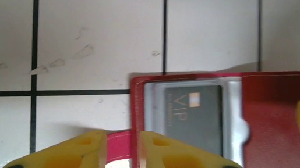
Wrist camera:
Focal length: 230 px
lateral gap to the dark credit card located at (190, 115) = Right: 5 centimeters
the dark credit card located at (190, 115) distance along gripper axis = 8 centimeters
